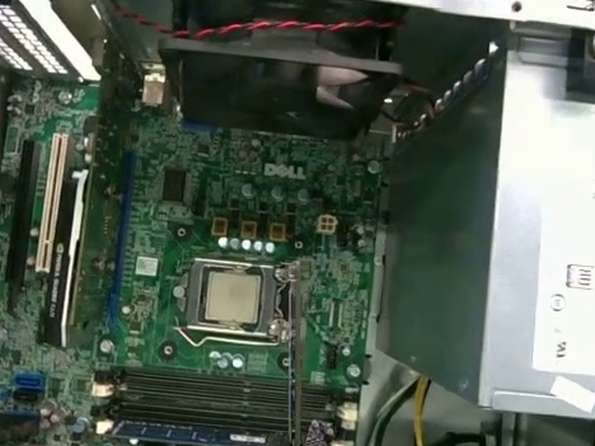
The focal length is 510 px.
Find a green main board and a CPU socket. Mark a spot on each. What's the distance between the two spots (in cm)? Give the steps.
Green main board: at (210, 189), depth ~ 32.4 cm
CPU socket: at (230, 294), depth ~ 31.6 cm
Offset in the image plane ~ 6.8 cm
Depth offset = 32.4 - 31.6 = 0.8 cm
Distance = sqrt(offset in the image plane**2 + depth offset**2) = sqrt(6.8**2 + 0.8**2) = 6.8 cm
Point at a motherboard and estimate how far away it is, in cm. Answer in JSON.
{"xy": [159, 238], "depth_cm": 32.2}
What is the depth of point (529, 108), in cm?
18.7
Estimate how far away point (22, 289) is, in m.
0.315
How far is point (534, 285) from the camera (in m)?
0.184
